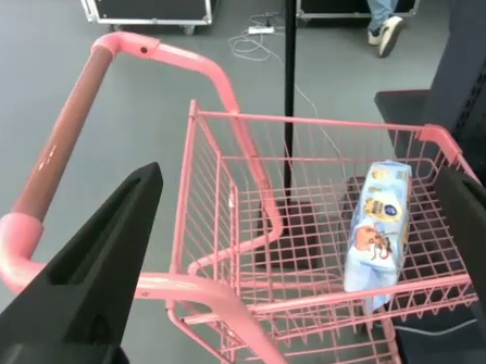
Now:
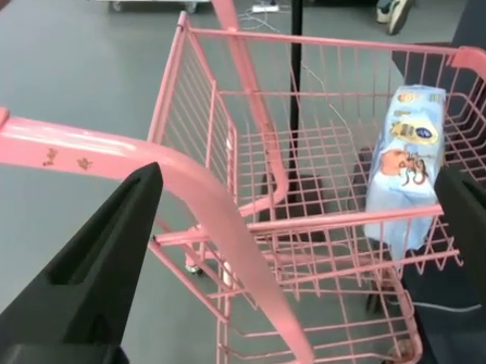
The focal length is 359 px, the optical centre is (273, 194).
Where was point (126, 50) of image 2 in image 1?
[129, 74]
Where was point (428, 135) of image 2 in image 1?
[394, 212]
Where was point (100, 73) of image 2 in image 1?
[104, 98]
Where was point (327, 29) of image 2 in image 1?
[320, 52]
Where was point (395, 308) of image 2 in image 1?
[379, 330]
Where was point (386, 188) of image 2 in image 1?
[358, 263]
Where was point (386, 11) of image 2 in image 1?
[376, 34]
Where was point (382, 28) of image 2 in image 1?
[372, 50]
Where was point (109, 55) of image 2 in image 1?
[112, 80]
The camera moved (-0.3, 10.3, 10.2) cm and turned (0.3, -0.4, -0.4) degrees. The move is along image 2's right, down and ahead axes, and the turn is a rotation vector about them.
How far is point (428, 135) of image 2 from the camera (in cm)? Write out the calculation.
Match in image 1: (394, 212)
Lens distortion: small
With the camera's turn undone = (394, 212) rotated by (-0.3, 0.4, 0.4) degrees = (397, 215)
Shift in y = 215 - 135 = 80 px
Pixels from centre = 215 - 194 = 21 px
Depth = (focal length * move down - pixels from centre * move ahead) / shift = (359 * 10.3 - 21 * 10.2) / 80 = (3697.7 - 214.2) / 80 = 3483.5 / 80 = 43.5 cm
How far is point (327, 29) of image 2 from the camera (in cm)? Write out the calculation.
Match in image 1: (320, 52)
Lens distortion: small
With the camera's turn undone = (320, 52) rotated by (-0.3, 0.4, 0.4) degrees = (323, 54)
Shift in y = 54 - 29 = 25 px
Pixels from centre = 54 - 194 = -140 px
Depth = (focal length * move down - pixels from centre * move ahead) / shift = (359 * 10.3 - (-140) * 10.2) / 25 = (3697.7 - (-1428)) / 25 = 5125.7 / 25 = 205.0 cm
